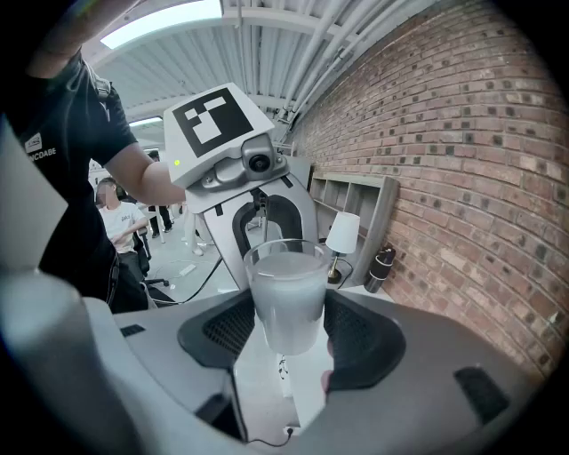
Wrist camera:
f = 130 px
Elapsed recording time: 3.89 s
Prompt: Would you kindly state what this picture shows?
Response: The picture shows a wide-angle view of a gripper's dark jaws around a clear drinking vessel, with a device bearing a black-and-white marker, a person in dark clothing and a brick wall beyond.

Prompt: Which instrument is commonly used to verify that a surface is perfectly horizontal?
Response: A spirit level

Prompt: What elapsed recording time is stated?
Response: The stated elapsed recording time is 3.89 s.

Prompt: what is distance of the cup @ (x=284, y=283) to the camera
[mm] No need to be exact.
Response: 66

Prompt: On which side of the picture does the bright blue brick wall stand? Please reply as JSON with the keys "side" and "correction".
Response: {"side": "right", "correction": "The brick wall is reddish-brown rather than bright blue."}

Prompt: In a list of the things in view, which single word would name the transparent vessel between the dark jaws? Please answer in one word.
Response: Cup

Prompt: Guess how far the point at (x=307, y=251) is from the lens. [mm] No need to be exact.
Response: 103

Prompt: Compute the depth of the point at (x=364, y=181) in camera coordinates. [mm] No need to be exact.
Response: 681

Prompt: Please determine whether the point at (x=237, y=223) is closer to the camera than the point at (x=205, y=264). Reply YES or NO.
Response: YES.

